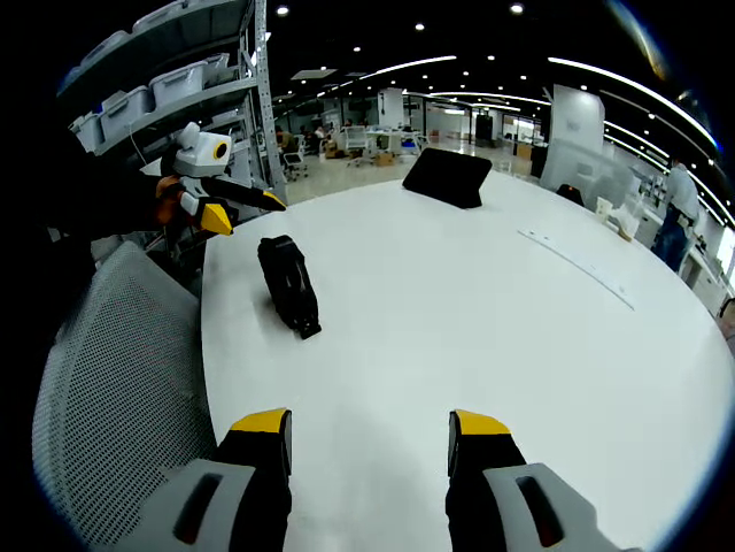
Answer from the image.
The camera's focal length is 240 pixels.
distance from camera to the spot at (312, 123) (centimetres): 448.1
the spot at (234, 309) depth value (centimetres): 29.8
depth margin the spot at (360, 120) over the spot at (325, 352) (centimetres): 443.3
farther object (the spot at (389, 480) | the spot at (347, 362)): spot at (347, 362)
3D distance between the spot at (558, 361) and the spot at (347, 362) (centimetres): 23.6
the spot at (558, 361) depth estimate (centimetres): 20.5
